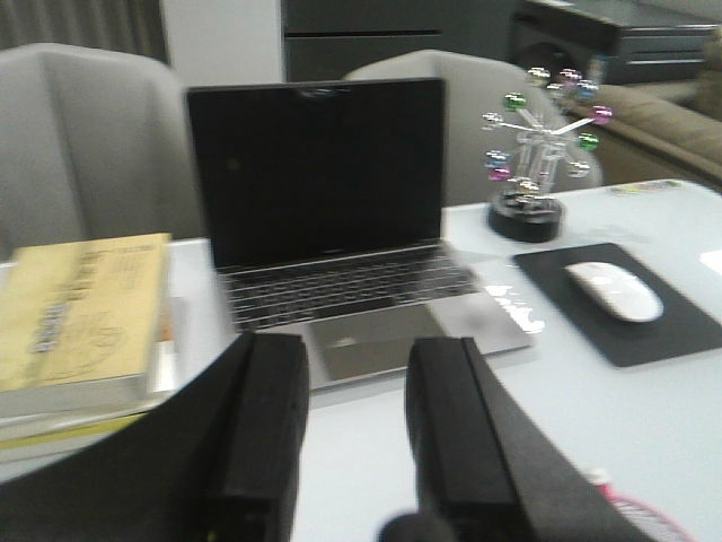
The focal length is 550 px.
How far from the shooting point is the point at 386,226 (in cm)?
69.2

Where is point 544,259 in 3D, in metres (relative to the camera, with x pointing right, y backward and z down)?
(0.234, -0.711, 0.017)

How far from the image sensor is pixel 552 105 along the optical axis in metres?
0.96

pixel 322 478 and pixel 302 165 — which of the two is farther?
pixel 302 165

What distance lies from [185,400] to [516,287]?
0.61 metres

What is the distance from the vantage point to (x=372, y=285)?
2.077ft

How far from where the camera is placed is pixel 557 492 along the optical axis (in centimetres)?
7.1

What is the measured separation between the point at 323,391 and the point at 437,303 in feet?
0.57

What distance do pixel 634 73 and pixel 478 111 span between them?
3.669ft

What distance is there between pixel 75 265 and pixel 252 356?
1.669 ft

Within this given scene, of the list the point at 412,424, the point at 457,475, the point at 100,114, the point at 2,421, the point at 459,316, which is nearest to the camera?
the point at 457,475

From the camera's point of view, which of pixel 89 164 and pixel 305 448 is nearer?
pixel 305 448

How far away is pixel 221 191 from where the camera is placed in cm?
60.7

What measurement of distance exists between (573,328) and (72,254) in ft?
1.73

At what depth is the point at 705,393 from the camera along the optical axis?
0.53 metres

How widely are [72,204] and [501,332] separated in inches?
28.42

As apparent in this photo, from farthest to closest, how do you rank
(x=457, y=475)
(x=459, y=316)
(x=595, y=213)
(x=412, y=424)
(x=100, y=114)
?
(x=100, y=114) → (x=595, y=213) → (x=459, y=316) → (x=412, y=424) → (x=457, y=475)

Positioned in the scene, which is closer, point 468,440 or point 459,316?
point 468,440

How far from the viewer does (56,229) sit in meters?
0.90

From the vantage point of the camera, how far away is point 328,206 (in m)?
0.66

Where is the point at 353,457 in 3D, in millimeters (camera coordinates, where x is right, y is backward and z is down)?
(-7, -448, 171)

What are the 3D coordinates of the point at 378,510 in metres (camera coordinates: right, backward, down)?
(0.012, -0.411, 0.195)

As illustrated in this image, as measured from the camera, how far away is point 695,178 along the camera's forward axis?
132.4 cm
